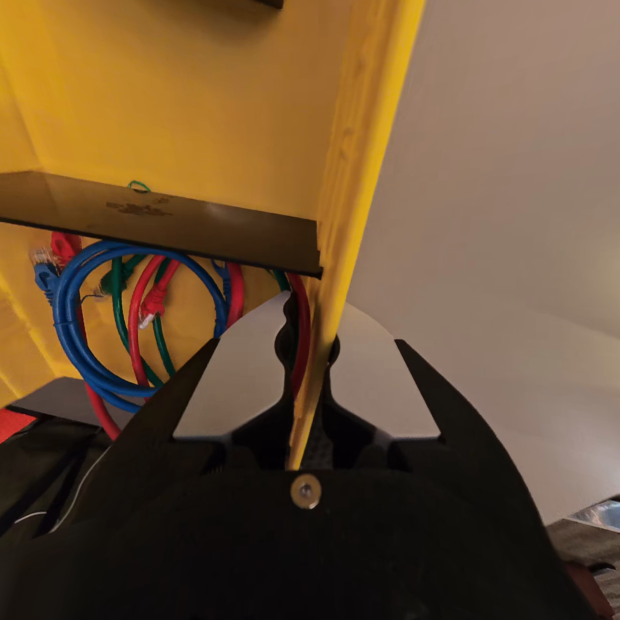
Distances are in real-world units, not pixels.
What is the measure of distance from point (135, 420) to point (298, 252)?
0.085m

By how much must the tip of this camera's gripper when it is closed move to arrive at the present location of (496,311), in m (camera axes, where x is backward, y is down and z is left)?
(-0.050, 0.007, -0.141)

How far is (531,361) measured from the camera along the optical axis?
218 millimetres

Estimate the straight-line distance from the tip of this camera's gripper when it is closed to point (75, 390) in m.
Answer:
0.351

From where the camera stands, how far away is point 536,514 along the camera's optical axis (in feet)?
0.164

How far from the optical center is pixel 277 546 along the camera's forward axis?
0.043 m

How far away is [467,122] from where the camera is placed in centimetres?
13.5

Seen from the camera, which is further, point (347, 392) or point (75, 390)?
point (75, 390)

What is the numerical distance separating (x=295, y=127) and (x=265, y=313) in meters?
0.106

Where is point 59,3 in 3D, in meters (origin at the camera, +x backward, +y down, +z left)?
(-0.125, -0.147, 0.120)

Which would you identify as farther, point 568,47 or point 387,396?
point 568,47

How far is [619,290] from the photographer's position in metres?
0.177

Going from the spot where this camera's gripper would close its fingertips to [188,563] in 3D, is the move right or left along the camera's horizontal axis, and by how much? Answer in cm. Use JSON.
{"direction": "left", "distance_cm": 1.8}

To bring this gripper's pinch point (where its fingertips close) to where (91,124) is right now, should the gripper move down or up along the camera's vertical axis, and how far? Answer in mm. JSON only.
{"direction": "up", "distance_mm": 100}

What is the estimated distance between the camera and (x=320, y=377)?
11.1 centimetres

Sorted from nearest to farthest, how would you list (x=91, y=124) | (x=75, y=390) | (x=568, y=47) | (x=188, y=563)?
(x=188, y=563) < (x=568, y=47) < (x=91, y=124) < (x=75, y=390)

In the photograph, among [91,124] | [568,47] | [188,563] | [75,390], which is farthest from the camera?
[75,390]

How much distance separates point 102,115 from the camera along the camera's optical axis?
0.483ft

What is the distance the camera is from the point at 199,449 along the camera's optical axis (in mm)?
61

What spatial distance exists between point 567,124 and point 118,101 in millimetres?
237

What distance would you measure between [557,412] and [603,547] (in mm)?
2963

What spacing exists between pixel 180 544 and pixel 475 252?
0.200m

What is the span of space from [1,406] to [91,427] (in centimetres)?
30.7

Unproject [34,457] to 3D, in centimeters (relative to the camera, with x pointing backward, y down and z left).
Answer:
(-38.1, 21.6, 40.4)

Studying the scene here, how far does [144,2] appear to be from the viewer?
4.78 inches

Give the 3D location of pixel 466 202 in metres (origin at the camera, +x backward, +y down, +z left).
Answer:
(-0.157, -0.065, -0.095)

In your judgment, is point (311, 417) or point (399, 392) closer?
point (399, 392)
